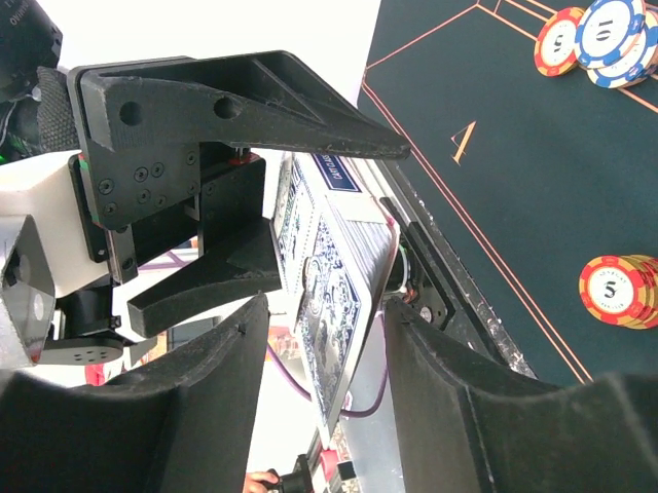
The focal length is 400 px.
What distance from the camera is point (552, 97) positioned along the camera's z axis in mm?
283

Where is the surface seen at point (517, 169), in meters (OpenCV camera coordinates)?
(0.149, -0.064, 0.318)

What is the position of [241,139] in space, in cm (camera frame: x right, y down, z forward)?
(-3.4, -4.3, 15.5)

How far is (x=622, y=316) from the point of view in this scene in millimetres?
225

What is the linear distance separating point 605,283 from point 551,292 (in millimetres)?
63

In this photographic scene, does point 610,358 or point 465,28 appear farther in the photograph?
point 465,28

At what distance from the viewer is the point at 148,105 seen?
5.21 inches

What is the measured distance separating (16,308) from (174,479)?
100 millimetres

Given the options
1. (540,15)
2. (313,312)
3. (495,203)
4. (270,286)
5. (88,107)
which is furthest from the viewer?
(495,203)

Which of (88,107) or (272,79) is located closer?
(88,107)

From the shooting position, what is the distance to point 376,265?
12.1 cm

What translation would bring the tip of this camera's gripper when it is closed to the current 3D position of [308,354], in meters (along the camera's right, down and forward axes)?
(-0.006, 0.021, 0.008)

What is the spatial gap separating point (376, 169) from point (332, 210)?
1.471 ft

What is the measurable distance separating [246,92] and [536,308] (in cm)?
26.4

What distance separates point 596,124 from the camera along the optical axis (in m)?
0.253

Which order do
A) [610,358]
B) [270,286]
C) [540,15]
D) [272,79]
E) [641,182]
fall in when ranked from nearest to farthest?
1. [272,79]
2. [270,286]
3. [641,182]
4. [610,358]
5. [540,15]

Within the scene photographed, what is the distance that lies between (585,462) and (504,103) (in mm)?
342

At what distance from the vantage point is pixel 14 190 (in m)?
0.134

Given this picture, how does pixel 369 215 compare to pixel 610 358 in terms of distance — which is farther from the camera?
pixel 610 358

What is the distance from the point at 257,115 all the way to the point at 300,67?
0.052m

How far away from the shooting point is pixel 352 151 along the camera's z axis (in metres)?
0.166

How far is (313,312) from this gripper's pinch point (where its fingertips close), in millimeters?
8

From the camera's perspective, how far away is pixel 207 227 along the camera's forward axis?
0.665 ft

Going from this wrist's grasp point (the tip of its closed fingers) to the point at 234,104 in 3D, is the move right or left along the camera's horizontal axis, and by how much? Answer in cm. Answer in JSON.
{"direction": "left", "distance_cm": 3.3}

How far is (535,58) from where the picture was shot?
0.926 feet

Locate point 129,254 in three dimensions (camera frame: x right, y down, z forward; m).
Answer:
(-0.088, 0.002, 0.176)

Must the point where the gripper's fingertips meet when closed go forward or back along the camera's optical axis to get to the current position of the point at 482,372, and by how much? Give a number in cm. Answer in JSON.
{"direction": "back", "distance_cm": 7.1}
